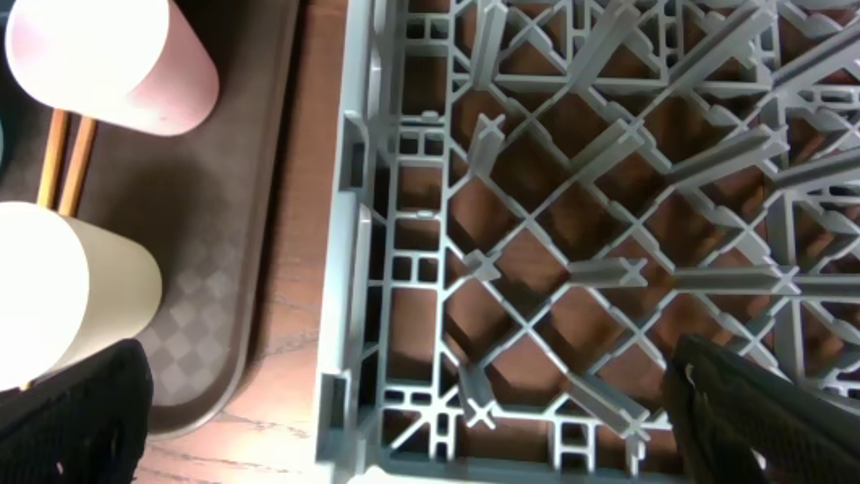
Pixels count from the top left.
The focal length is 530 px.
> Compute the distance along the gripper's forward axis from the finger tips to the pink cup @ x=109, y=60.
16.1 cm
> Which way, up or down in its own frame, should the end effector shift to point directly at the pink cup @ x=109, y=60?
Up
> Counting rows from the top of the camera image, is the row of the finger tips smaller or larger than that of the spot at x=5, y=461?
Smaller
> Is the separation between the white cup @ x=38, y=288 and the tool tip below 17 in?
Yes
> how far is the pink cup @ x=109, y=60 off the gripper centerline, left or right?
12.9 cm left
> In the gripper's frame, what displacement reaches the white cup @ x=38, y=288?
15.0 cm left; 5.6 cm down; 10.7 cm forward
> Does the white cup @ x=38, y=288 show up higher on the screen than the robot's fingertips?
Yes
